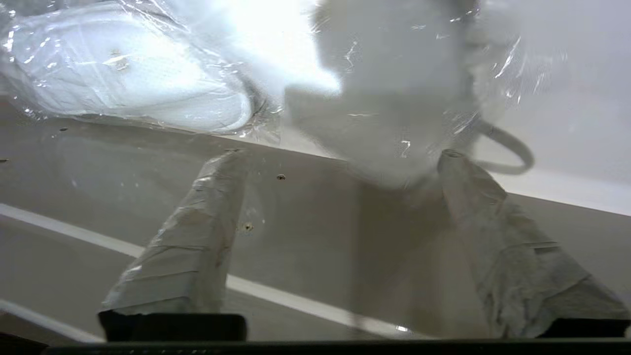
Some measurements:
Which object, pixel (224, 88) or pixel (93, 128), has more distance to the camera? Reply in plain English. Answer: Looking at pixel (224, 88) and pixel (93, 128), the one further back is pixel (93, 128).
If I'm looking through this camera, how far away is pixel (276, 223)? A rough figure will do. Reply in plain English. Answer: Pixel (276, 223) sits 0.24 metres from the camera.
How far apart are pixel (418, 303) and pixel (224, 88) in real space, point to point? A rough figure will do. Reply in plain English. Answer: The straight-line distance between pixel (418, 303) and pixel (224, 88) is 0.21 metres.
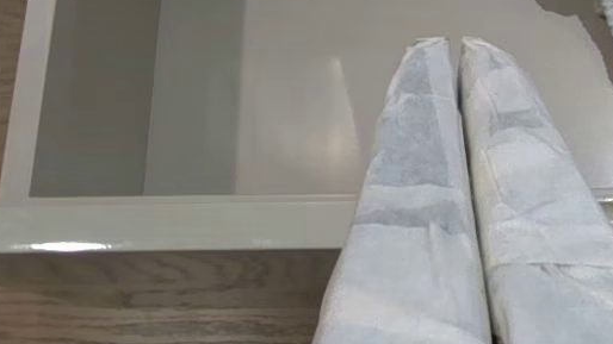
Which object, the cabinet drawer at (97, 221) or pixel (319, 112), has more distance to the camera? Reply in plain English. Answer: Looking at the cabinet drawer at (97, 221) and pixel (319, 112), the one further back is pixel (319, 112).
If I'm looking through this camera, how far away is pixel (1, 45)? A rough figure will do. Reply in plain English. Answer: Pixel (1, 45) sits 1.05 metres from the camera.
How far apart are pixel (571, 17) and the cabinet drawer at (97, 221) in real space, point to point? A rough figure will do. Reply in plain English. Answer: The straight-line distance between pixel (571, 17) and the cabinet drawer at (97, 221) is 0.36 metres.
